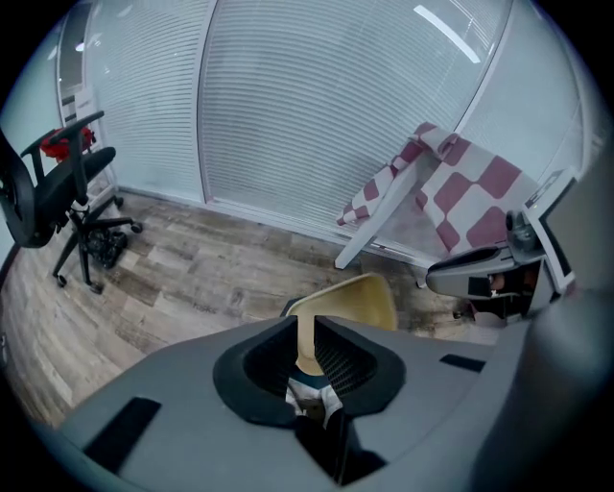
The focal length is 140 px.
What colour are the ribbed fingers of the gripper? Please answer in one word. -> Black
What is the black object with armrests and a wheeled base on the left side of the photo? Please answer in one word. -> Chair
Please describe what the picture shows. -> The picture shows a gripper with black ribbed fingers above a wood-patterned floor, with a yellowish container just ahead, a black office chair to the left, a checkered cloth to the right, and glass partitions with blinds behind.
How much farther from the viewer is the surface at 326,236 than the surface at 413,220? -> 35.8 cm.
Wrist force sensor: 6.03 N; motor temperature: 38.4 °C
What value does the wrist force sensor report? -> 6.03 N
